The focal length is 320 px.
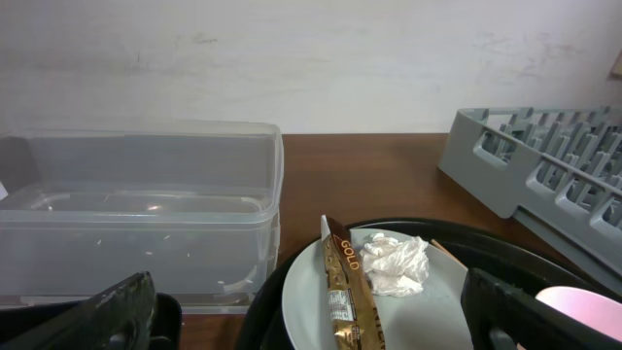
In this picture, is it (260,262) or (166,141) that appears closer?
(260,262)

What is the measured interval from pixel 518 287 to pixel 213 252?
306 mm

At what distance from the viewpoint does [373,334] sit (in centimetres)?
24.5

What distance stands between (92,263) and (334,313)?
0.647ft

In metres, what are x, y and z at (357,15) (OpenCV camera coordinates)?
(0.079, -0.281, 0.548)

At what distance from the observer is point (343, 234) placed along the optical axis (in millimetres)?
314

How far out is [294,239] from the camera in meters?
0.37

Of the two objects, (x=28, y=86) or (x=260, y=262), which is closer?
(x=260, y=262)

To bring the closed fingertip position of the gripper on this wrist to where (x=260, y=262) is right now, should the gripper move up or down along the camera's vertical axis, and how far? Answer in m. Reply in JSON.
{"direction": "down", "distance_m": 0.038}

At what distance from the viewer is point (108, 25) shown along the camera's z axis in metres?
0.48

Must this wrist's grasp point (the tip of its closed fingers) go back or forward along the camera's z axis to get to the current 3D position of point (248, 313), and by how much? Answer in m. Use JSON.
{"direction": "forward", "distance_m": 0.158}

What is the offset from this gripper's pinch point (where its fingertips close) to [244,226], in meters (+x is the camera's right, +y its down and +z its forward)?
(-0.048, 0.003, 0.135)

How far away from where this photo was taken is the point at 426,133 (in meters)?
0.69

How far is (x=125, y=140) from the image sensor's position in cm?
38.2

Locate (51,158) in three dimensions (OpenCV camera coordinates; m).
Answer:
(-0.321, -0.021, 0.384)

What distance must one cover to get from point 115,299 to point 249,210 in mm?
324

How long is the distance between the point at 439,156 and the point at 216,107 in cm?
42.6

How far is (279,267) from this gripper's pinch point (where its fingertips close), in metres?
0.21

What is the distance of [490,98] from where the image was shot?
68.1 centimetres

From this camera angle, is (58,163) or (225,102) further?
(225,102)

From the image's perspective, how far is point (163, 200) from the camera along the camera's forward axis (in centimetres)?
40.4

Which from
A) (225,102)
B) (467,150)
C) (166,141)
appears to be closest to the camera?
(166,141)

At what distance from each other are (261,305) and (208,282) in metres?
0.05

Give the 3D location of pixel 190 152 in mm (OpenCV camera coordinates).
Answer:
(-150, -30, 393)

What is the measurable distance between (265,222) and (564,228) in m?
0.34

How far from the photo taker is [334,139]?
62.8cm

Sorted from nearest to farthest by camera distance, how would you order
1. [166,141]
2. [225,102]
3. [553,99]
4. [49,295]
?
1. [49,295]
2. [166,141]
3. [225,102]
4. [553,99]
